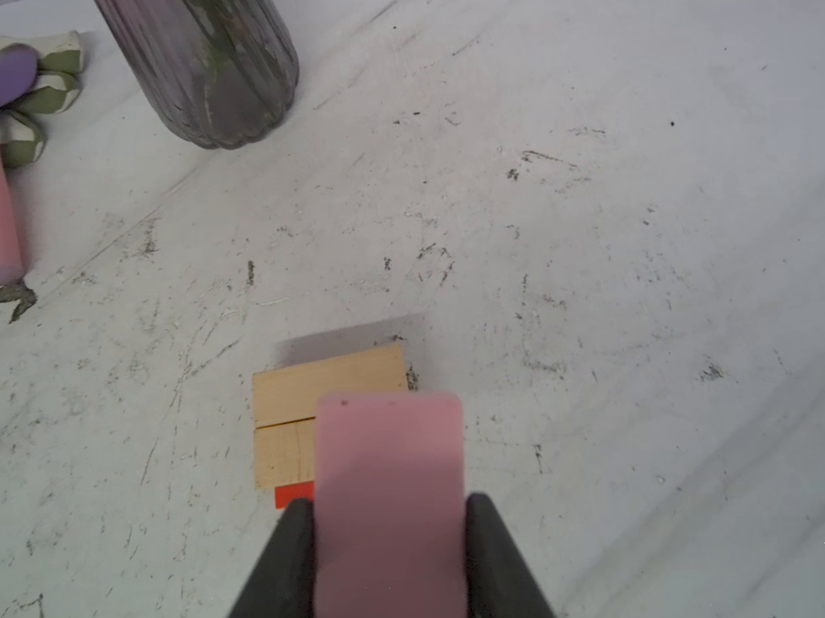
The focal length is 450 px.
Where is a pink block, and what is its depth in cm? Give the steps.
Location: (390, 590)
Endpoints: (316, 533), (463, 533)
Apparent span = 463 - 316 = 147 px
True span: about 2.8 cm
Distance = focal length * true span / apparent span = 450 * 2.8 / 147 = 8.6 cm
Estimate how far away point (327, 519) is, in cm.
8.5
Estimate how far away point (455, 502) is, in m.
0.086
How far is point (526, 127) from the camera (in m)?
0.297
